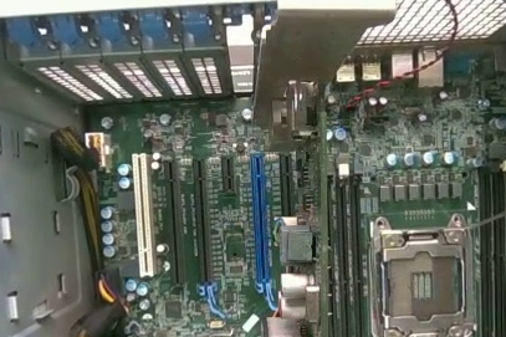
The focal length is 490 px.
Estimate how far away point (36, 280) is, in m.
0.264
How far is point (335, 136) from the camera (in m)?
0.345
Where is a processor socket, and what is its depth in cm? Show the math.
Pixel: (423, 281)
Opposite edges: (371, 287), (472, 282)
Size in pixels = √((472 − 371)² + (287 − 282)²) = 101 px
Real size ≈ 7.4 cm
Distance = focal length × real size ÷ size in pixels = 490 × 7.4 ÷ 101 = 35.9 cm
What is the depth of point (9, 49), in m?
0.237
